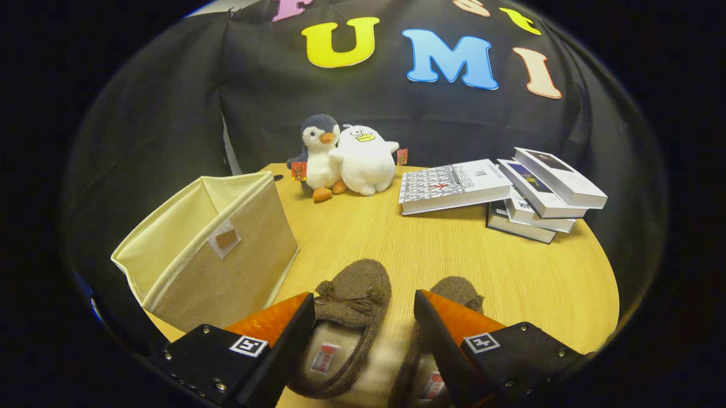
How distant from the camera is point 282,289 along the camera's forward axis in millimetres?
301

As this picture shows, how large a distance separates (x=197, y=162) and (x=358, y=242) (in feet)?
3.04

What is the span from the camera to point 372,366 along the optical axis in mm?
179

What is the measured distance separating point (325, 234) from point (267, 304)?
0.20m

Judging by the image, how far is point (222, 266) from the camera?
0.606 ft

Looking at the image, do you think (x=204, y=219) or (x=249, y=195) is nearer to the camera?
(x=249, y=195)

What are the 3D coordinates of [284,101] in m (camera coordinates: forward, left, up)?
(0.750, 0.340, 0.519)

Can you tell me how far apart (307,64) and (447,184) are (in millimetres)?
767

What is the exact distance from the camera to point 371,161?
491 mm

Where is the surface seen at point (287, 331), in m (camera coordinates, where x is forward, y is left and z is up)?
(0.083, 0.040, -0.075)

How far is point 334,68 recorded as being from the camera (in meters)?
0.64

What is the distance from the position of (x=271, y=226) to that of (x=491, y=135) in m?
0.82

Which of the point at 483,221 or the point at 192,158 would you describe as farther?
the point at 192,158

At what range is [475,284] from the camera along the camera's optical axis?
26.9 centimetres

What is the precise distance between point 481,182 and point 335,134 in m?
0.36

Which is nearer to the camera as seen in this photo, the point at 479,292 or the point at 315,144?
the point at 479,292

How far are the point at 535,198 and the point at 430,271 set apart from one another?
0.27 meters

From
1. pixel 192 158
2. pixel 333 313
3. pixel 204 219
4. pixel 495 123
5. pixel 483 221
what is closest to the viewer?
pixel 333 313

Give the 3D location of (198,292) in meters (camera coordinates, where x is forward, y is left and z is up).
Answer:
(0.142, 0.172, -0.102)

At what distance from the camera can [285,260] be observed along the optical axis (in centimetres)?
33.0

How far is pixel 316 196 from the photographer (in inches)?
20.38

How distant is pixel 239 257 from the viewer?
0.22m

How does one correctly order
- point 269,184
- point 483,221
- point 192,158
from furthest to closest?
point 192,158 → point 483,221 → point 269,184
